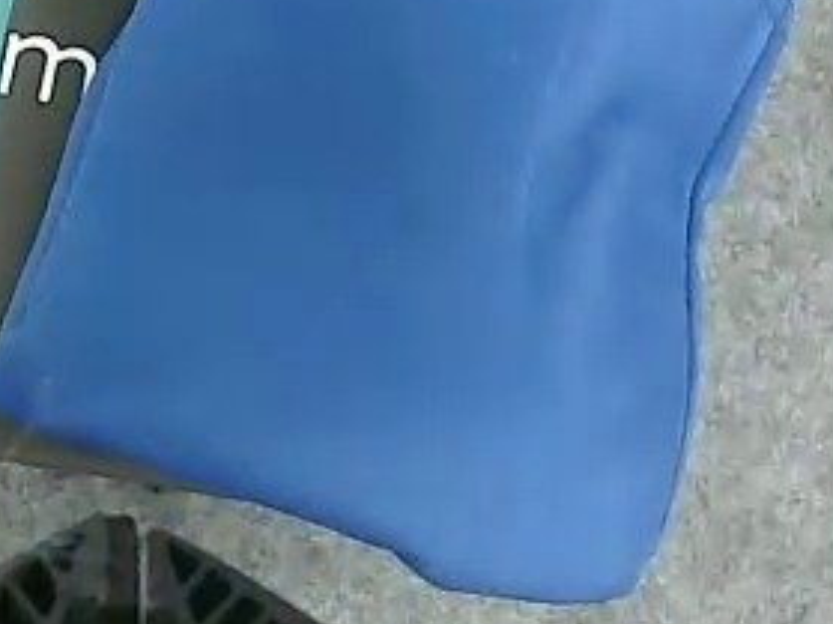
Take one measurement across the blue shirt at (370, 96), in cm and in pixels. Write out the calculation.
True size: about 13.2 cm
Edge pixels: (142, 3), (704, 232)
Size in the image = sqrt((704 - 142)^2 + (232 - 3)^2) = 607 px
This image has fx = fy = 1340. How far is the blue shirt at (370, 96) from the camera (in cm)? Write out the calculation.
Depth = focal length * true size / size in the image = 1340 * 13.2 / 607 = 29.1 cm
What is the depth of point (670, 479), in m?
0.280
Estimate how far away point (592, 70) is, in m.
0.278
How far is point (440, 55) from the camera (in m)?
0.268
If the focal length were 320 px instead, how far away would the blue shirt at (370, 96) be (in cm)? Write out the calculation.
Depth = focal length * true size / size in the image = 320 * 13.2 / 607 = 7.0 cm
